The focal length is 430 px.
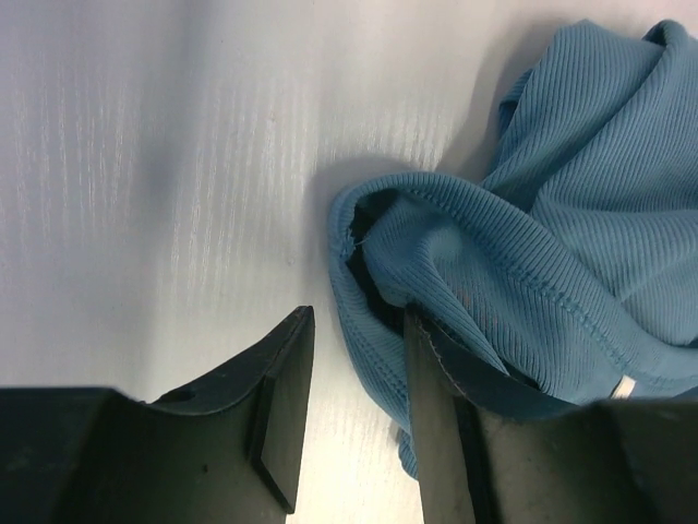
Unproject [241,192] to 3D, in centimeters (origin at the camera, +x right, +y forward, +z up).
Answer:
(-3.9, 14.7, 2.4)

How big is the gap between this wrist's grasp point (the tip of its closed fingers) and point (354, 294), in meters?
0.009

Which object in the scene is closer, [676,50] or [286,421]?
[286,421]

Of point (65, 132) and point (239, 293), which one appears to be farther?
point (239, 293)

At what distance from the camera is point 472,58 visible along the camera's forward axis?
15.1cm

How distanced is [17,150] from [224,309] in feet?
0.263

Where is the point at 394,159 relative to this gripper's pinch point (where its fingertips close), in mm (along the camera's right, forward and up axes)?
(14, 7, 57)

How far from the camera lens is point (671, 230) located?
13.5 cm

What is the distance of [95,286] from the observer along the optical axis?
5.71 inches

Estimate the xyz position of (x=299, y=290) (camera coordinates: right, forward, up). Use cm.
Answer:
(-2.1, 16.4, -1.1)

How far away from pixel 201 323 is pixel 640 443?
150 millimetres

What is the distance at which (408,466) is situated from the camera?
0.190 metres

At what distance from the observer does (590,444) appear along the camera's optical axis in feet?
0.111

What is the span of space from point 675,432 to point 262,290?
5.58 inches

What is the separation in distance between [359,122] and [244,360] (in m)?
0.093

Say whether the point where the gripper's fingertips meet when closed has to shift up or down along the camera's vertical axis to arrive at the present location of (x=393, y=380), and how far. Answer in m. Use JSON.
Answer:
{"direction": "down", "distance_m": 0.023}

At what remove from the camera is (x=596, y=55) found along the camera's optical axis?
14.1 cm

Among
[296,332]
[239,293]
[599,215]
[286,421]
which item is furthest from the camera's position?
[239,293]

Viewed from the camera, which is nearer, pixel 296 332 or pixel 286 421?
pixel 286 421

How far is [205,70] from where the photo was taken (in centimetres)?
13.2

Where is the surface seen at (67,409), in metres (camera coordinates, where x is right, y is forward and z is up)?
(-0.023, 0.033, -0.012)

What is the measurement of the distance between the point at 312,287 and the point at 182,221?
5.3 centimetres

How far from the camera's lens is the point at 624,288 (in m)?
0.135

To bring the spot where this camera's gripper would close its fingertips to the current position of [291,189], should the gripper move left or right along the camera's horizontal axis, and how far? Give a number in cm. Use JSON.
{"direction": "left", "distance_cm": 2.3}

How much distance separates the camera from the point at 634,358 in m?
0.141

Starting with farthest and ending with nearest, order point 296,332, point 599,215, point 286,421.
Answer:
1. point 599,215
2. point 296,332
3. point 286,421

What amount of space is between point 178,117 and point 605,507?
14.2 cm
